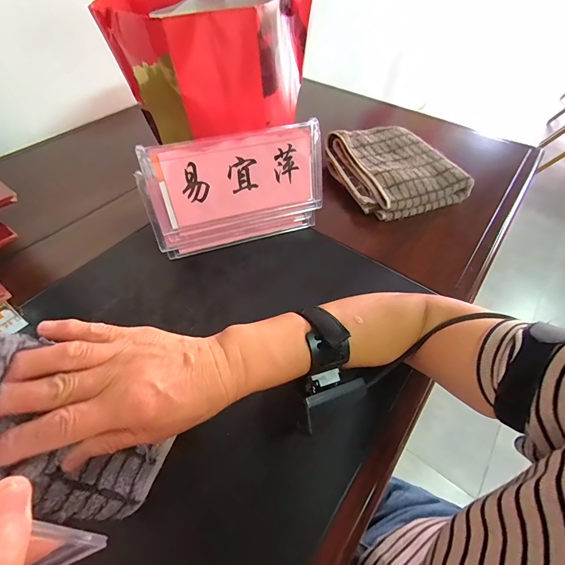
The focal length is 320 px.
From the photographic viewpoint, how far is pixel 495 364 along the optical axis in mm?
232

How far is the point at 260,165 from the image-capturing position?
39.3 cm

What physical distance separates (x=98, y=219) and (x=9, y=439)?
0.530 meters

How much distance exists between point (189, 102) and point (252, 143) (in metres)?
0.104

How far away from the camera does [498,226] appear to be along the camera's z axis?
70.8 cm

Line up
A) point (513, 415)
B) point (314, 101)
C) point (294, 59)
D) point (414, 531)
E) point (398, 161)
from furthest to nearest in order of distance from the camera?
point (314, 101) → point (398, 161) → point (294, 59) → point (414, 531) → point (513, 415)

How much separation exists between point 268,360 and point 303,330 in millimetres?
41

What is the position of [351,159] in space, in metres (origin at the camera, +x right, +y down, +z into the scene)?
(0.110, -0.196, 0.510)

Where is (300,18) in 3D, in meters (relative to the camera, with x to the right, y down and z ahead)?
(0.024, -0.357, 0.435)

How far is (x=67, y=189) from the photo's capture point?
1.864 feet

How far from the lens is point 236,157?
38.2 centimetres

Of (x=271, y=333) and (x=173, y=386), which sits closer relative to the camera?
(x=173, y=386)

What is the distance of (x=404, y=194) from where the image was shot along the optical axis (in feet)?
1.523

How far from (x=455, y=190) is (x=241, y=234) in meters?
0.324

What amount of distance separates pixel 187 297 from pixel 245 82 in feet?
0.892

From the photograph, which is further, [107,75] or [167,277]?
[107,75]

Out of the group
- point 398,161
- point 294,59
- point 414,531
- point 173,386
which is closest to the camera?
point 173,386

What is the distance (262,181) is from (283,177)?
0.028 metres

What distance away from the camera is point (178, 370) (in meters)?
0.205

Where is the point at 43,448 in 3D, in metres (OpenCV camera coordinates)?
(-0.123, 0.086, 0.165)

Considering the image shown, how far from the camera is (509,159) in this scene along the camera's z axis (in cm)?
65.8

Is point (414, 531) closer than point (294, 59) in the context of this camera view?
Yes

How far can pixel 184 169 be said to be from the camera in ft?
1.208
